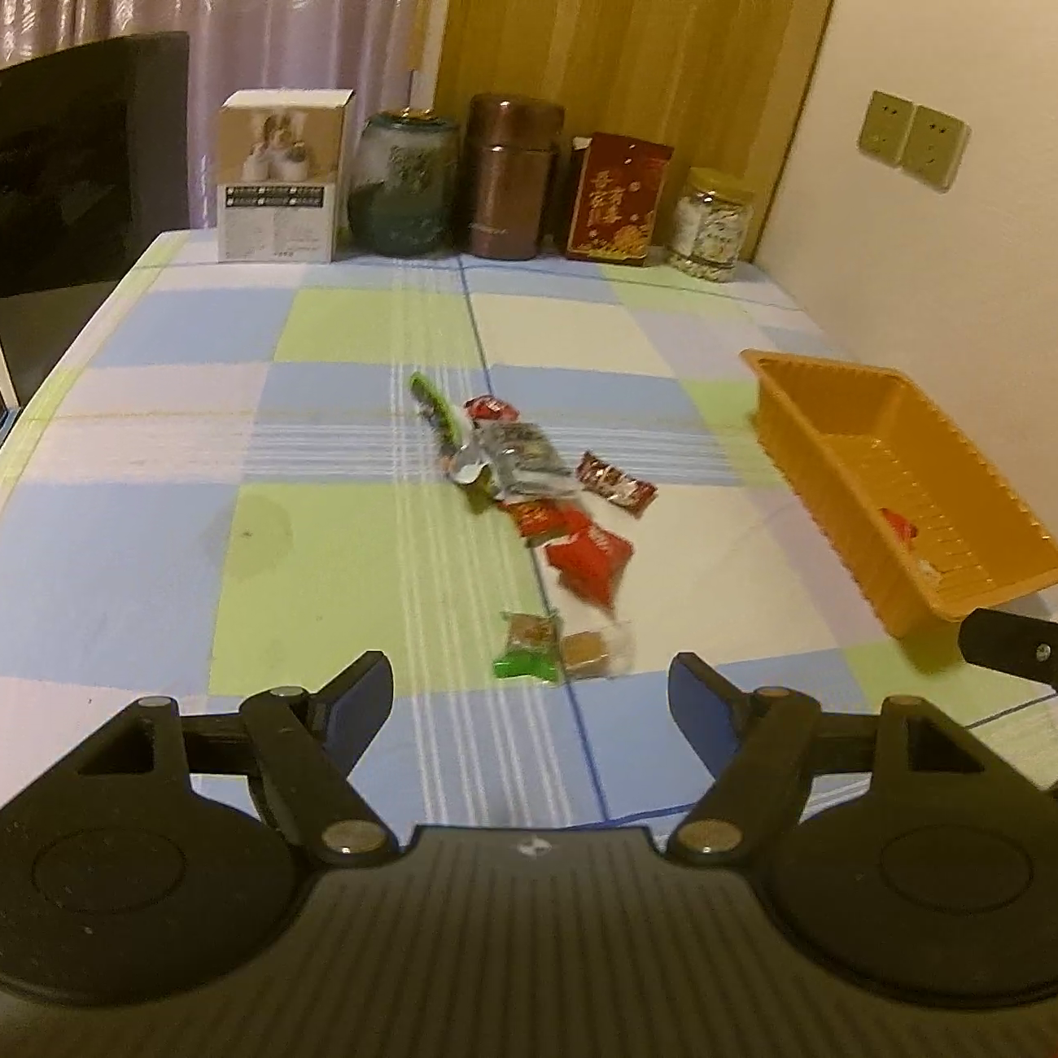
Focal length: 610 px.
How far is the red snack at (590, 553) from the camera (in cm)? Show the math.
Actual size ≈ 3.7 cm
Endpoints: (572, 591), (602, 529)
Apparent size = √((602 - 572)² + (591 - 529)²) = 69 px
Depth = focal length · actual size / apparent size = 610 · 3.7 / 69 = 32.7 cm
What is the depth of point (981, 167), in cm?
41.8
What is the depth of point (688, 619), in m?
0.33
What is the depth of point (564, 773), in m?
0.26
